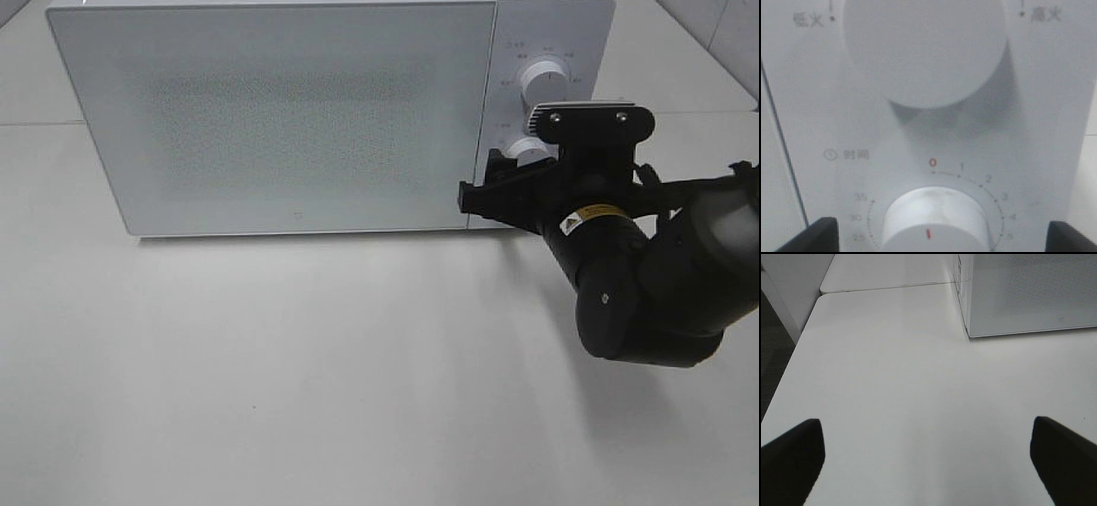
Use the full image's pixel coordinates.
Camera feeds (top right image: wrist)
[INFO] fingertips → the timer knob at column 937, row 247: 0.6 centimetres
